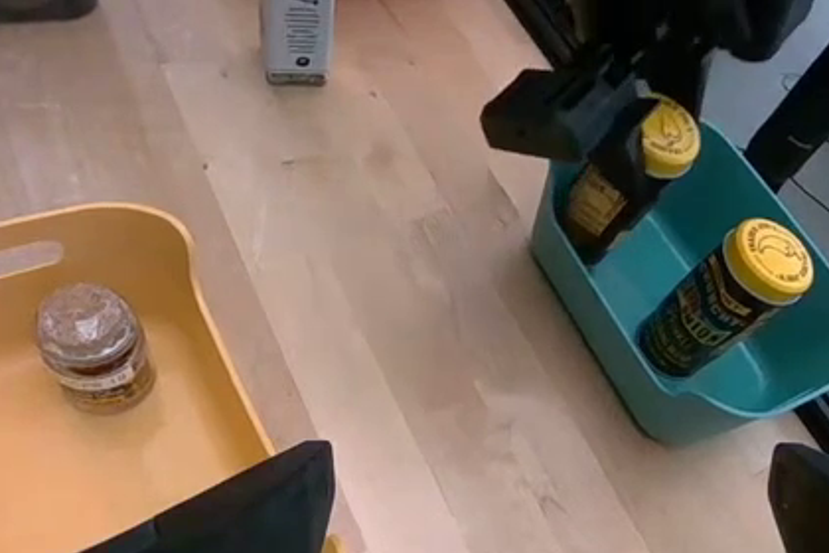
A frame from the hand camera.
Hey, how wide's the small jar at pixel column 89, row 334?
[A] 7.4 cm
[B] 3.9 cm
[B]
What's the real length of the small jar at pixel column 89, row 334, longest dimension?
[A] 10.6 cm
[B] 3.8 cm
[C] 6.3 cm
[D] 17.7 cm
[C]
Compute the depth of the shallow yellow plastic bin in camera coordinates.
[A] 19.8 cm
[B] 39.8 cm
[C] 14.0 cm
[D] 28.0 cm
[D]
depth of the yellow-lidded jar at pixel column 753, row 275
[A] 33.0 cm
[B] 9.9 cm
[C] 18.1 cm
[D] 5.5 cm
[A]
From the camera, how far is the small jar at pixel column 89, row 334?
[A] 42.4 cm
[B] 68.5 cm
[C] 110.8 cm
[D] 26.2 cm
[D]
